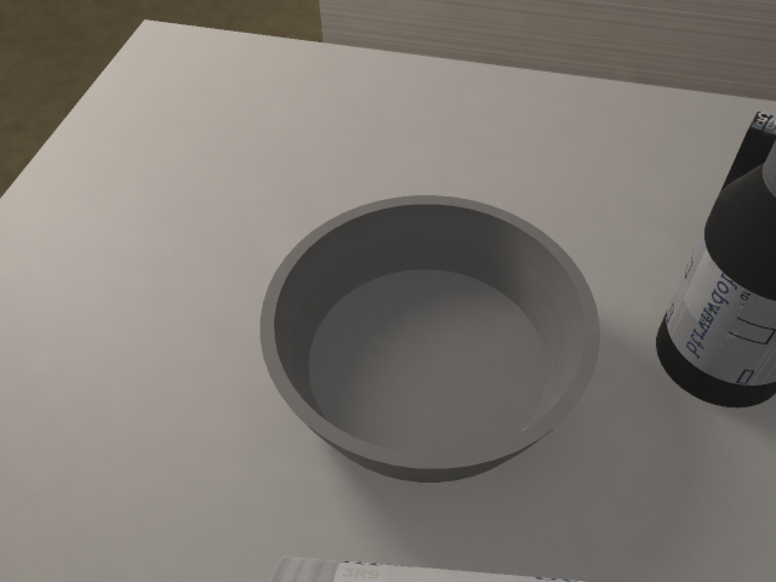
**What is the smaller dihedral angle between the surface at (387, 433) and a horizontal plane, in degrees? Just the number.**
0

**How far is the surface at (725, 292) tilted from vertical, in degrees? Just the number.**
0

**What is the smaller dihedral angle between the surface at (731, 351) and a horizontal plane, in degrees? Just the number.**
90

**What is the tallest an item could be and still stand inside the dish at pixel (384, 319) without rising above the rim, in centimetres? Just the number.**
2.8

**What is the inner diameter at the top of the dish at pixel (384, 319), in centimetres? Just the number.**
10.4

